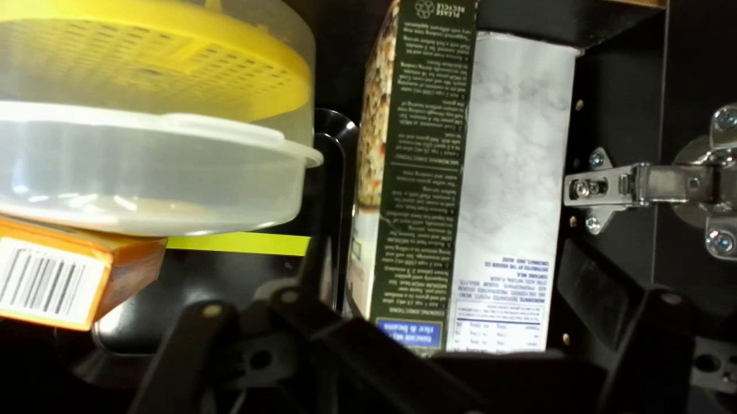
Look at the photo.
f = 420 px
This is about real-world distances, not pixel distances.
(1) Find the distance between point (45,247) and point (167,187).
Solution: 0.06 m
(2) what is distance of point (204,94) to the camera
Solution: 0.18 m
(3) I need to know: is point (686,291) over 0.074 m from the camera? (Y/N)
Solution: Y
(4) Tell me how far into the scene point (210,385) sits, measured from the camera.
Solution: 0.08 m
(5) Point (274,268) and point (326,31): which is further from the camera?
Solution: Point (274,268)
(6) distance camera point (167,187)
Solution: 0.17 m
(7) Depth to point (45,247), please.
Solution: 0.18 m
